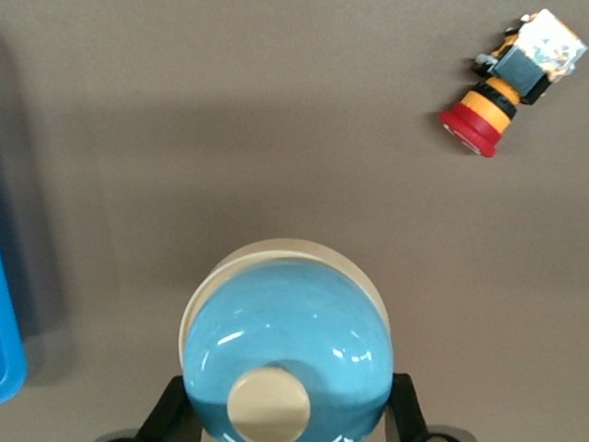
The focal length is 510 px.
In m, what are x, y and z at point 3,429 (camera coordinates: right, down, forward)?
(-0.228, 0.164, 0.409)

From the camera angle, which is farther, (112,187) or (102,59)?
(112,187)

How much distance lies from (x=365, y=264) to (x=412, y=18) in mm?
152

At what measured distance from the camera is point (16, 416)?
15.86 inches

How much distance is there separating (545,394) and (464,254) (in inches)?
4.89

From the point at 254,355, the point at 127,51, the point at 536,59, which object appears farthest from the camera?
the point at 127,51

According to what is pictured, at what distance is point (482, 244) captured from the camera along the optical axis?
0.32m

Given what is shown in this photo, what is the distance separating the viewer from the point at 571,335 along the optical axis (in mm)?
330

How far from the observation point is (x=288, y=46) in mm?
291

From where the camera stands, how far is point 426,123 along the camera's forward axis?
0.971ft

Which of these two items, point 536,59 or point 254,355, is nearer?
point 254,355

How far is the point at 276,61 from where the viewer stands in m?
0.29

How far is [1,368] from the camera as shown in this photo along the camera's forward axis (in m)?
0.37

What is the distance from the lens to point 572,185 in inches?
11.73

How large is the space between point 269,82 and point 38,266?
0.673 feet

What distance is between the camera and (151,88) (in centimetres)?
30.7

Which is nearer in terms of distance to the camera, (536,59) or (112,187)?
(536,59)

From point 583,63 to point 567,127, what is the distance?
0.04 m

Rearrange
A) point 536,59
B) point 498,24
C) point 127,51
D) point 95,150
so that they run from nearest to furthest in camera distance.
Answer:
point 536,59 → point 498,24 → point 127,51 → point 95,150

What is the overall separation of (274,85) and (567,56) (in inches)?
6.33

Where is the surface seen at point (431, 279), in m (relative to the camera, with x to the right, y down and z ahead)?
(0.091, 0.039, 0.328)

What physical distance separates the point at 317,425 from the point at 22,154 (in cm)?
29.1

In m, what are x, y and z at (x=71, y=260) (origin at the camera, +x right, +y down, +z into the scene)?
(-0.152, 0.027, 0.352)
